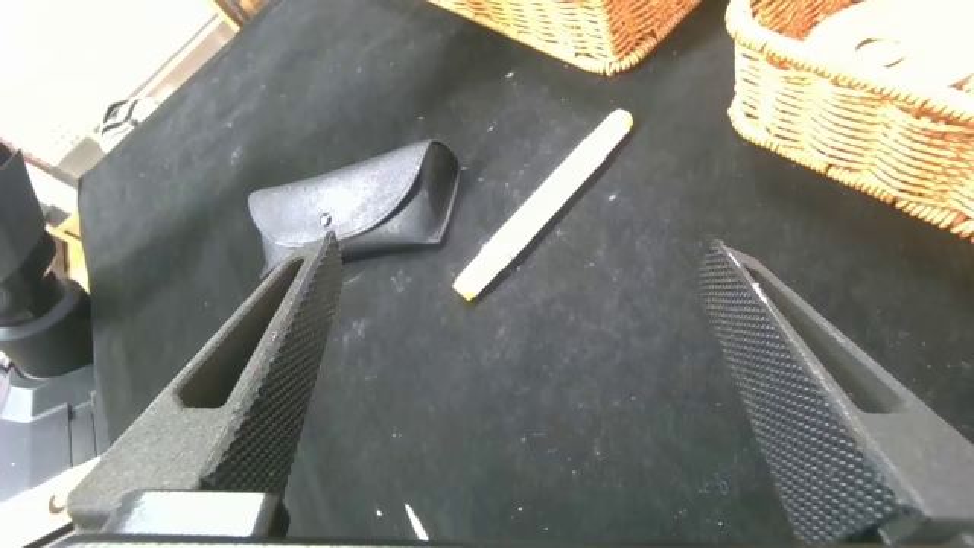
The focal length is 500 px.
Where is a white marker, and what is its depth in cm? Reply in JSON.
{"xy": [563, 183], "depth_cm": 30.6}
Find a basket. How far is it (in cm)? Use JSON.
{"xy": [871, 128], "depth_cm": 20.7}
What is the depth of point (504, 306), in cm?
29.1
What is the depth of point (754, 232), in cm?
24.7
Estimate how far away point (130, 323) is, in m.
0.452
